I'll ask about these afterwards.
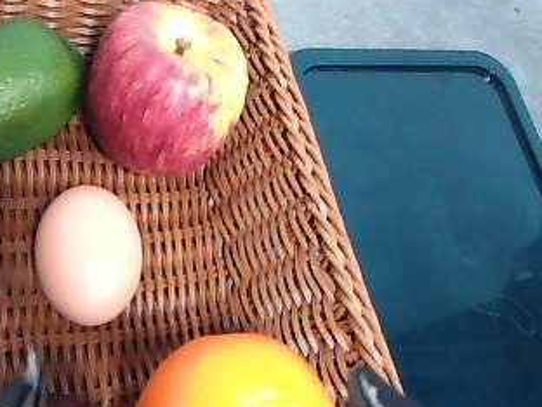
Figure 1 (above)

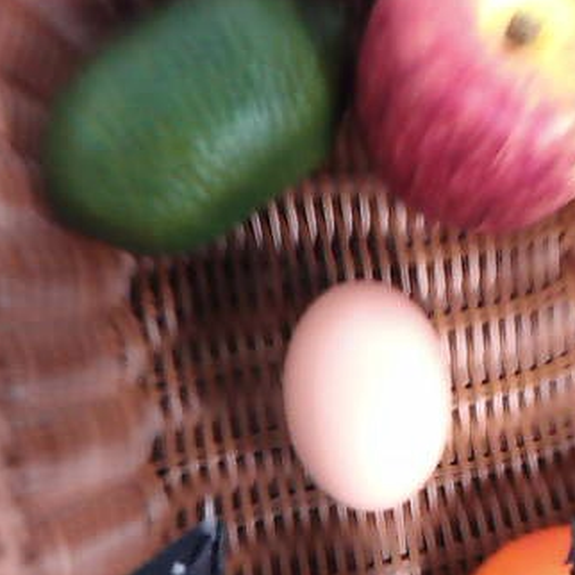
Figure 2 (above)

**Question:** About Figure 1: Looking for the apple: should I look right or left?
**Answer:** left

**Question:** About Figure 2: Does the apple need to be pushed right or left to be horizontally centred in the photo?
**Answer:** left

